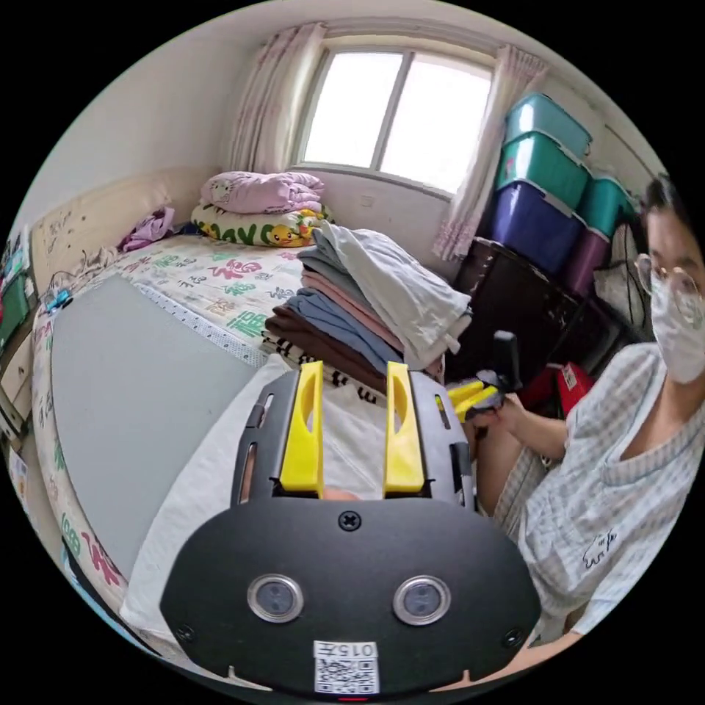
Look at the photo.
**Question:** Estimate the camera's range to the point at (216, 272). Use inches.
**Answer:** 26.2 inches.

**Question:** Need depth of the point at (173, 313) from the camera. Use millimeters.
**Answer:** 442 millimeters.

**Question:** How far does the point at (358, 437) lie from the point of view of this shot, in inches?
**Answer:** 12.3 inches.

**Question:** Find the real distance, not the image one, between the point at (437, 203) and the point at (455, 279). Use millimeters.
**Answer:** 565 millimeters.

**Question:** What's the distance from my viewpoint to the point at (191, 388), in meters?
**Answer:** 0.296 meters.

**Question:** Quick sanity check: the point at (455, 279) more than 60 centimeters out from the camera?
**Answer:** Yes.

